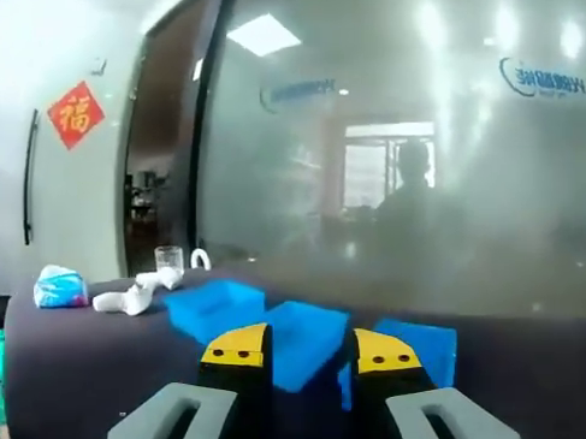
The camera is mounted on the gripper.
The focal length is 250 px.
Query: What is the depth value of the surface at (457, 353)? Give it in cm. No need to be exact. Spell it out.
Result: thirty centimetres
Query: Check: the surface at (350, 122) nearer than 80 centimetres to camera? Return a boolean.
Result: true
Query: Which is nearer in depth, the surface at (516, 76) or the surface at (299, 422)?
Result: the surface at (299, 422)
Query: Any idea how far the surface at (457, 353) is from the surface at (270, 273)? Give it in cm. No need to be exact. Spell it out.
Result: fifty-three centimetres
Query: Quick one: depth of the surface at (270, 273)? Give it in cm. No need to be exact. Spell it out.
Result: seventy-two centimetres
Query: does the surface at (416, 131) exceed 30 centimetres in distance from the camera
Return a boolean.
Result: true
